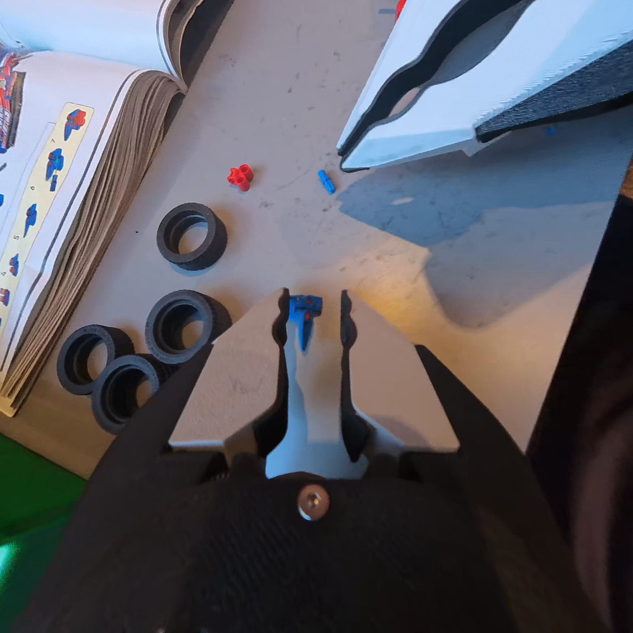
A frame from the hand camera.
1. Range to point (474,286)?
14.5 centimetres
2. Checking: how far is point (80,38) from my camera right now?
20.7 centimetres
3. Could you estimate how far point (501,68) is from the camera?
8.9 centimetres
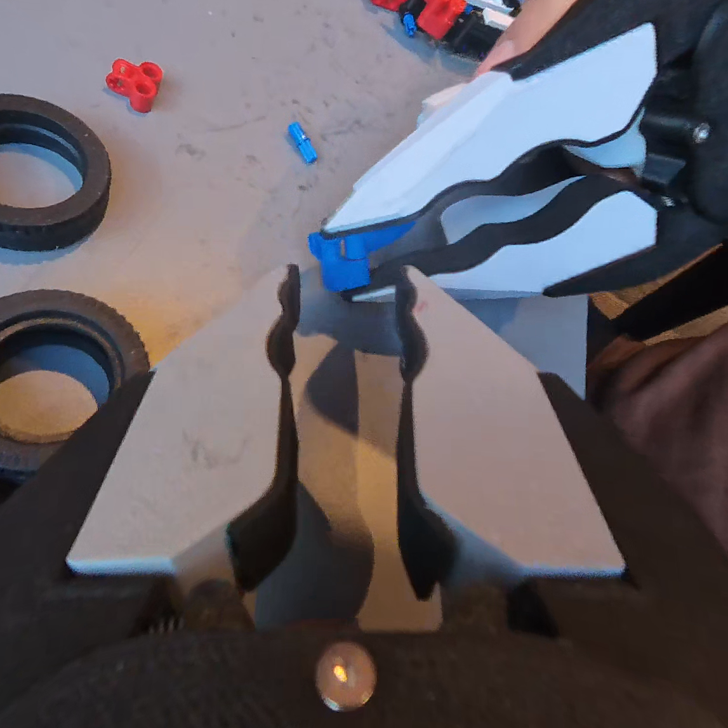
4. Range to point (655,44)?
13.2 centimetres
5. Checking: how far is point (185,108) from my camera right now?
17.3 centimetres
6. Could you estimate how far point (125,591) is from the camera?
6.2 centimetres
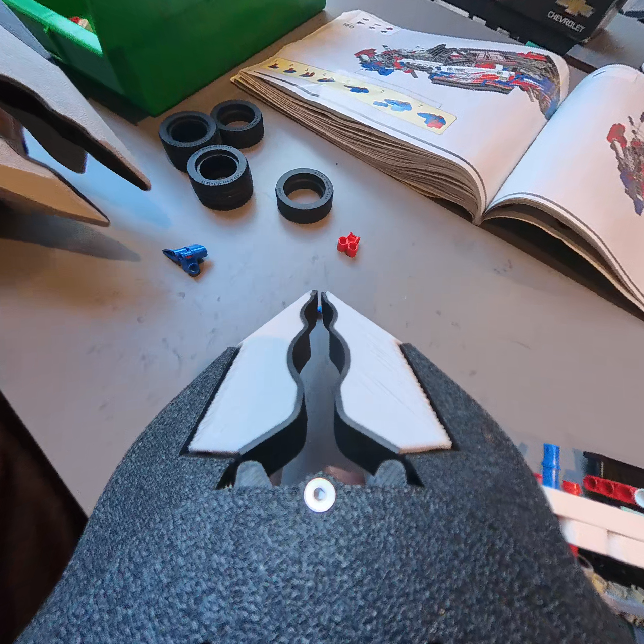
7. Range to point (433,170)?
20.1 centimetres
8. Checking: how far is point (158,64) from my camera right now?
21.4 centimetres
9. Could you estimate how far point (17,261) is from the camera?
17.9 centimetres
